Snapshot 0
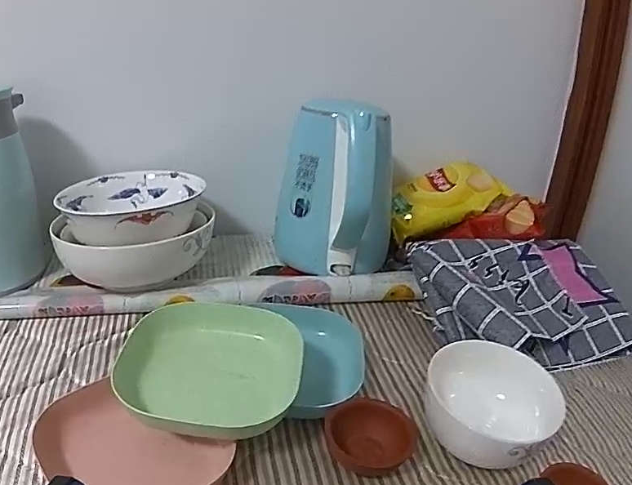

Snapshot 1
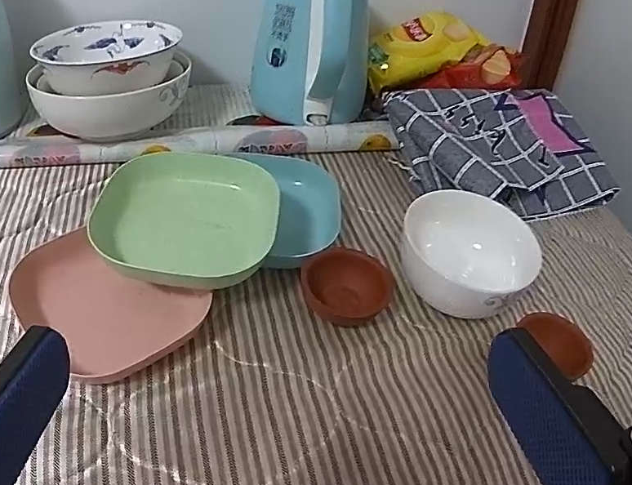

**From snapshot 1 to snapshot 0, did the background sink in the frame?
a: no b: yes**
b: yes

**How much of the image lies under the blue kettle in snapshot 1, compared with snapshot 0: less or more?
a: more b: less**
a: more

